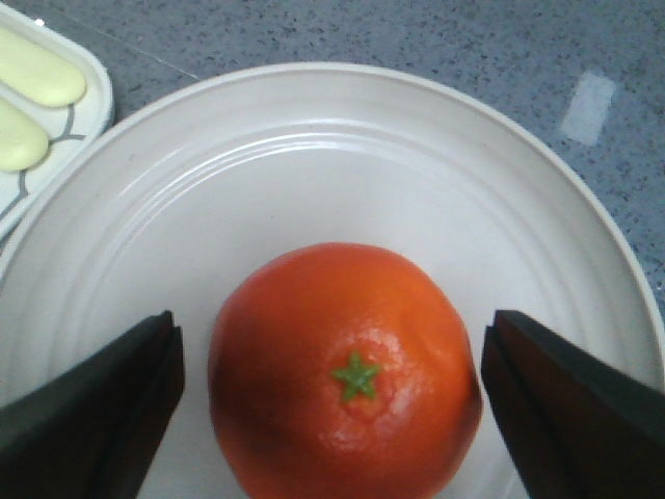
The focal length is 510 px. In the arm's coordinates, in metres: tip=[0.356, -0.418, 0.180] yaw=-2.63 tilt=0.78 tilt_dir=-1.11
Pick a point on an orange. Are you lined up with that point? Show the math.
Orange: at (345, 395)
Going straight down, the gripper lands at: (331, 374)
Error right in the picture ≈ 0.002 m
Error up in the picture ≈ -0.005 m
Picture right, in the arm's axes = (cos(yaw), sin(yaw)) = (cos(-2.63), sin(-2.63)) = (-0.872, -0.490)
Picture up, in the arm's axes = (-sin(yaw), cos(yaw)) = (0.490, -0.872)
Move = error right × picture right + error up × picture up = 0.002 × (-0.872, -0.490) + (-0.005) × (0.490, -0.872) = (-0.004, 0.003) m
New position = tip + move = (0.356, -0.418) + (-0.004, 0.003) = (0.352, -0.415) m
Distance to move = √((-0.004)² + 0.003²) = 0.005 m
Lined up (within 0.02 m)? 0.005 < 0.02, so yes
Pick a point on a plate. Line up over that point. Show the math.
Plate: at (260, 163)
Going straight down, the gripper lands at: (331, 374)
Error right in the picture ≈ -0.024 m
Error up in the picture ≈ 0.078 m
Picture right, in the arm's axes = (cos(yaw), sin(yaw)) = (cos(-2.63), sin(-2.63)) = (-0.872, -0.490)
Picture up, in the arm's axes = (-sin(yaw), cos(yaw)) = (0.490, -0.872)
Move = error right × picture right + error up × picture up = -0.024 × (-0.872, -0.490) + 0.078 × (0.490, -0.872) = (0.059, -0.056) m
New position = tip + move = (0.356, -0.418) + (0.059, -0.056) = (0.415, -0.474) m
Distance to move = √(0.059² + (-0.056)²) = 0.081 m
Lined up already (within 0.02 m)? 0.081 ≥ 0.02, so no
